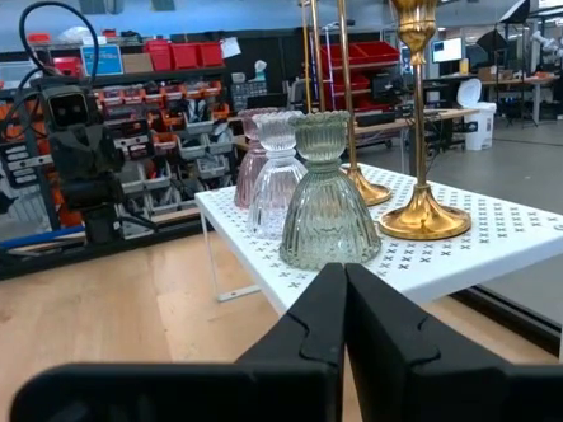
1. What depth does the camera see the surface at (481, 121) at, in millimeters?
4003 mm.
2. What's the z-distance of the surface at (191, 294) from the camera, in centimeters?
54.1 cm.
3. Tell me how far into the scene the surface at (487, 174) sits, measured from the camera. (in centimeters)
360.1 cm.
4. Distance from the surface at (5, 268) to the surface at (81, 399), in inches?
29.8 in.
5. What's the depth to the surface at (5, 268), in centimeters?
66.5 cm.
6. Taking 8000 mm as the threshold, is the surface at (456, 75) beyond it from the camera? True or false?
False.
